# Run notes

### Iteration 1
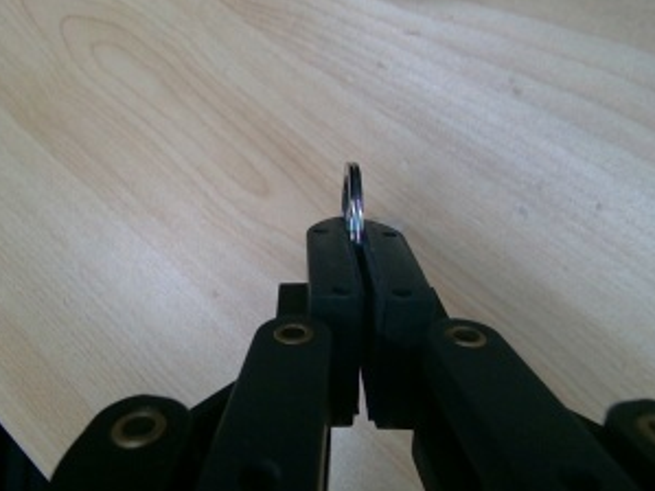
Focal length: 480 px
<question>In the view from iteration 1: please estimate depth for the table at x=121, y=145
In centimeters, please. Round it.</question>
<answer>19 centimeters</answer>

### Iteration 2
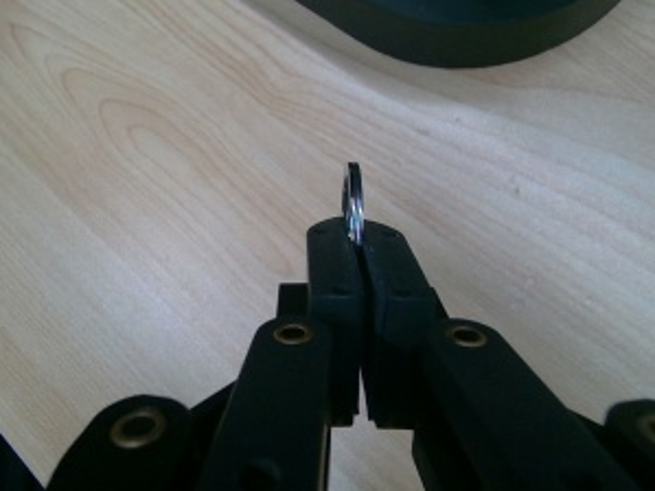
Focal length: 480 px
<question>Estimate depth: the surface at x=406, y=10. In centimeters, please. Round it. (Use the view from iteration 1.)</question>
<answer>17 centimeters</answer>

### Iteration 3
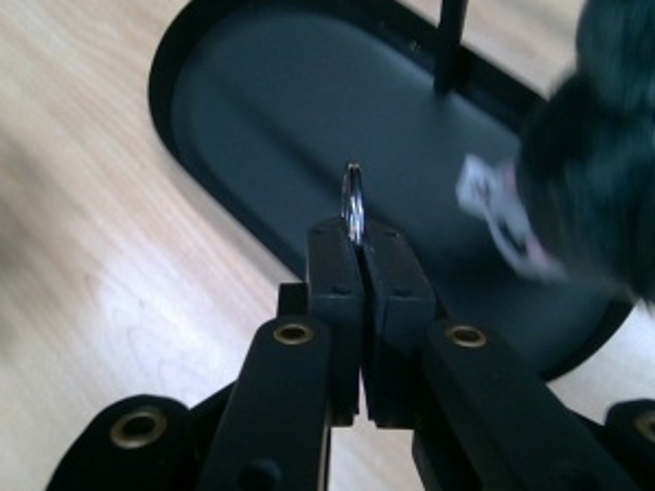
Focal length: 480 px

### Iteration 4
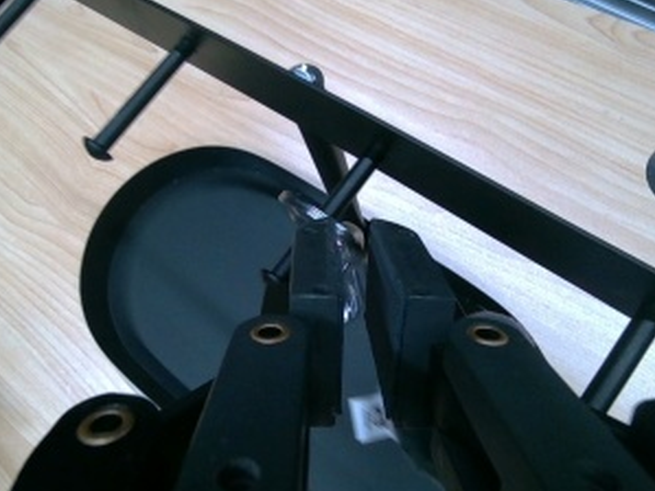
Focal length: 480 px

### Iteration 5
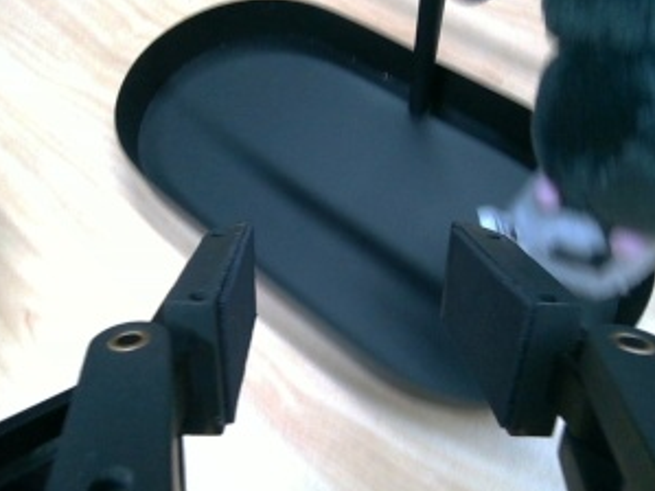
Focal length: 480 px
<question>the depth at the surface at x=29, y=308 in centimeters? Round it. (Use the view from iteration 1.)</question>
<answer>18 centimeters</answer>
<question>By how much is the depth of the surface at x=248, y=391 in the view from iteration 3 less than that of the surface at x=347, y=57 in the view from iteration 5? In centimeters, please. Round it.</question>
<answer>25 centimeters</answer>
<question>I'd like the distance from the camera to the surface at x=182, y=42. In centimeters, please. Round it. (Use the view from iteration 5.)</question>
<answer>30 centimeters</answer>
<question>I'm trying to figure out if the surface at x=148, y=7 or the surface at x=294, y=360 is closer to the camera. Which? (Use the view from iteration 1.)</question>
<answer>the surface at x=294, y=360</answer>
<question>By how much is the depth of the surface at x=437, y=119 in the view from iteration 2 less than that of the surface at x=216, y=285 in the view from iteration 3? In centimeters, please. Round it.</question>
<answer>9 centimeters</answer>
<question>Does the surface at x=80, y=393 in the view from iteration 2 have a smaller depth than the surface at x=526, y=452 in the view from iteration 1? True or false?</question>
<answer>false</answer>
